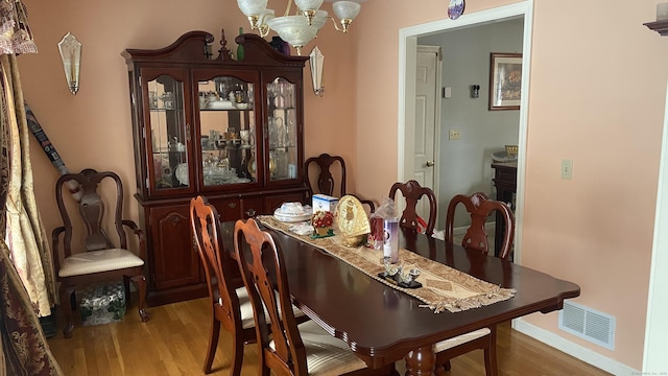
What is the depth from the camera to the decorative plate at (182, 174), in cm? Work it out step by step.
Edges: (181, 163), (182, 185)
Physical span parallel to the image plane ~ 16.8 cm
Span in pixels = sqrt((182 - 181)**2 + (185 - 163)**2) = 22 px
Focal length ~ 510 px
Distance = focal length * physical span / span in pixels = 510 * 16.8 / 22 = 389.5 cm
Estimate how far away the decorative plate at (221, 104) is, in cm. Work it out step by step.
Edges: (209, 107), (235, 107)
Physical span parallel to the image plane ~ 20.2 cm
Span in pixels = 235 - 209 = 26 px
Distance = focal length * physical span / span in pixels = 510 * 20.2 / 26 = 396.2 cm
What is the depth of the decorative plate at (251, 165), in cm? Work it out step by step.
Edges: (251, 156), (252, 177)
Physical span parallel to the image plane ~ 17.8 cm
Span in pixels = sqrt((252 - 251)**2 + (177 - 156)**2) = 21 px
Distance = focal length * physical span / span in pixels = 510 * 17.8 / 21 = 432.3 cm
